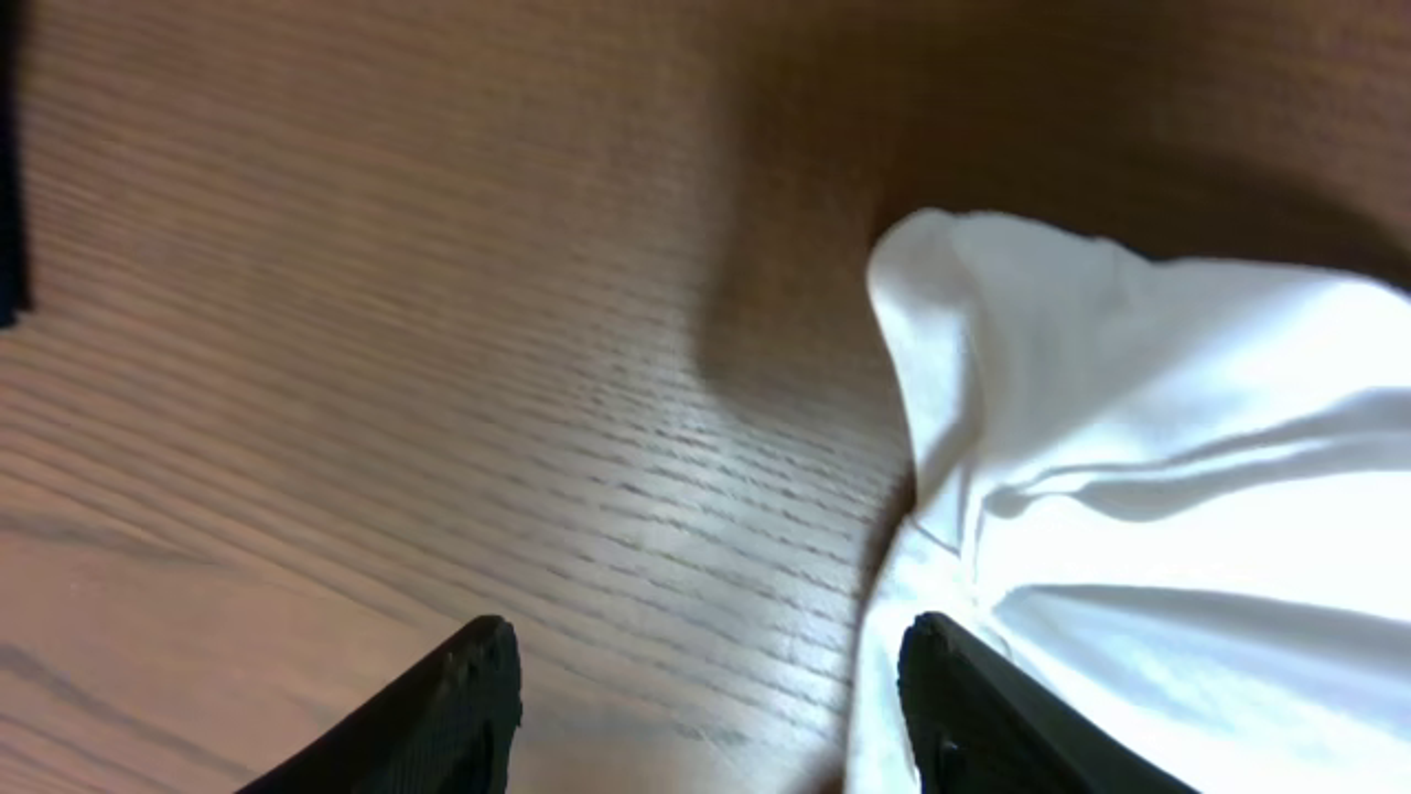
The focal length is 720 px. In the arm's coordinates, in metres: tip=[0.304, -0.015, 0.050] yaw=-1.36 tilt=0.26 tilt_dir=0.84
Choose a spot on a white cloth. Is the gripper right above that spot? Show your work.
White cloth: at (1154, 537)
Where the gripper would land: (752, 487)
Offset right in the picture ≈ 0.079 m
Offset up in the picture ≈ -0.002 m
Picture right, in the arm's axes = (cos(yaw), sin(yaw)) = (cos(-1.36), sin(-1.36)) = (0.209, -0.978)
Picture up, in the arm's axes = (-sin(yaw), cos(yaw)) = (0.978, 0.209)
Move = offset right × picture right + offset up × picture up = 0.079 × (0.209, -0.978) + (-0.002) × (0.978, 0.209) = (0.015, -0.078) m
Goal = tip + move = (0.304, -0.015) + (0.015, -0.078) = (0.319, -0.093) m
Length of the move = √(0.015² + (-0.078)²) = 0.079 m
Lined up (within 0.02 m)? 0.079 ≥ 0.02, so no
